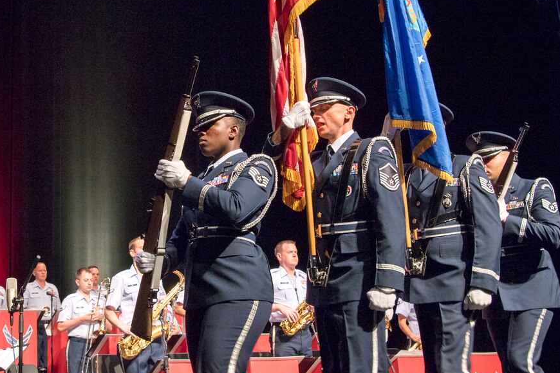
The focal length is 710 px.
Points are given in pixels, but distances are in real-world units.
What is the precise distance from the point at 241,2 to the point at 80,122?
296 centimetres

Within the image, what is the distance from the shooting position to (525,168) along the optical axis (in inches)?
349

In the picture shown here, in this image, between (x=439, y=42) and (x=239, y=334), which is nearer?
(x=239, y=334)

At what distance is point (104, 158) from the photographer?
34.7 feet

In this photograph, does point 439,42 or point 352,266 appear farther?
point 439,42

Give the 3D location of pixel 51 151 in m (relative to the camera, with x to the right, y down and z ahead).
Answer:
(-3.36, -0.51, 10.65)

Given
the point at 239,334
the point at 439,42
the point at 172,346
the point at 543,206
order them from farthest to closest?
the point at 439,42 > the point at 172,346 > the point at 543,206 > the point at 239,334

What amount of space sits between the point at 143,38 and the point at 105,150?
1.73 meters

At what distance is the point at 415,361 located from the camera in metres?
5.78

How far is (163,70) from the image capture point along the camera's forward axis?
10.6 meters

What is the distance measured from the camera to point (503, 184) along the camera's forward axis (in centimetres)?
448

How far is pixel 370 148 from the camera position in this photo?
3347 mm

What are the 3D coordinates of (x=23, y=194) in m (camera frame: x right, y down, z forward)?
(-3.78, 0.12, 10.64)

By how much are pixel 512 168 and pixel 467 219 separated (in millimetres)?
960

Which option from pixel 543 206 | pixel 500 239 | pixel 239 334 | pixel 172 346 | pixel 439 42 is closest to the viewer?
pixel 239 334

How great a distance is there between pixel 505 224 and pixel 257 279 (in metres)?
1.79

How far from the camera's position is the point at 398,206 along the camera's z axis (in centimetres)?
320

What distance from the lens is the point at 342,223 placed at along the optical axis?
10.8 ft

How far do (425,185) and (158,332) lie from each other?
4089mm

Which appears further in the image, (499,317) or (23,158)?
(23,158)

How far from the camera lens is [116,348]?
772cm

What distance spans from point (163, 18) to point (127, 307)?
495 cm

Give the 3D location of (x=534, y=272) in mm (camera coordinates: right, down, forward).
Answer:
(1519, 516, 4206)
